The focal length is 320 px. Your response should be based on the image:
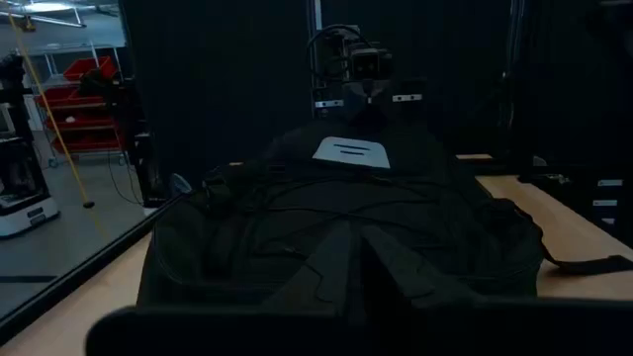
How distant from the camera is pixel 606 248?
16.80 inches

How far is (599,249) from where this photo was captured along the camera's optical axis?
1.396 ft

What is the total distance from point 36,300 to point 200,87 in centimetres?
111.4

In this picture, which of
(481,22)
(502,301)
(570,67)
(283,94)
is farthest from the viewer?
(283,94)

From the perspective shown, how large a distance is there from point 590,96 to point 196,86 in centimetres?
132.5

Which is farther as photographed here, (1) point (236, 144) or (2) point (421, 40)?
(1) point (236, 144)

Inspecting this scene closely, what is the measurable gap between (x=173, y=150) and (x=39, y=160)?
2572 mm

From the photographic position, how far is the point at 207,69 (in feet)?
4.374

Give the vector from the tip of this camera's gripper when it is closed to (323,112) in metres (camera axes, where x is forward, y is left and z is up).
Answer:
(0.443, 0.002, 0.138)

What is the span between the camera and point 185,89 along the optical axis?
138.1 centimetres

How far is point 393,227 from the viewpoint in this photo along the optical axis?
0.293 m

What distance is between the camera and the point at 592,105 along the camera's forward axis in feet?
2.254

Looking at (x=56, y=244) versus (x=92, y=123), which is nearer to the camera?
(x=56, y=244)

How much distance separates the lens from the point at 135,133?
8.099 ft

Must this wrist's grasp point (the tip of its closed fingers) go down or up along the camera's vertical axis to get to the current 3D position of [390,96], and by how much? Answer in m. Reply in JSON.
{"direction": "up", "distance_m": 0.156}

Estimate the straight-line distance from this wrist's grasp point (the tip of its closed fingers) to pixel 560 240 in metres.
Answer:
0.485

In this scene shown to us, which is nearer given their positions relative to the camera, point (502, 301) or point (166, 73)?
point (502, 301)

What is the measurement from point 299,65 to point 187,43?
1.595 feet

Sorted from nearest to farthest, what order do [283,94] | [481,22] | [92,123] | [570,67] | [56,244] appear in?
[570,67] → [481,22] → [283,94] → [56,244] → [92,123]

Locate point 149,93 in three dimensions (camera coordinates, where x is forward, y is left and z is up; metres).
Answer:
(1.425, 0.758, 0.394)

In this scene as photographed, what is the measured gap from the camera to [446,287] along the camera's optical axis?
2.43 inches

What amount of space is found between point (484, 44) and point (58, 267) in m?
2.898

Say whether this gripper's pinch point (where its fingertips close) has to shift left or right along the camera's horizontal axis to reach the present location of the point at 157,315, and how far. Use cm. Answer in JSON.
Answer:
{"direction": "left", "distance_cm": 2.8}

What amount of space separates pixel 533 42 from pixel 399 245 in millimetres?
818

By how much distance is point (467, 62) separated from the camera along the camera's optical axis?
38.05 inches

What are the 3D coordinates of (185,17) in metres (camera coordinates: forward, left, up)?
(1.283, 0.539, 0.663)

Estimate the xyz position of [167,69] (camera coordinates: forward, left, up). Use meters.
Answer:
(1.373, 0.653, 0.482)
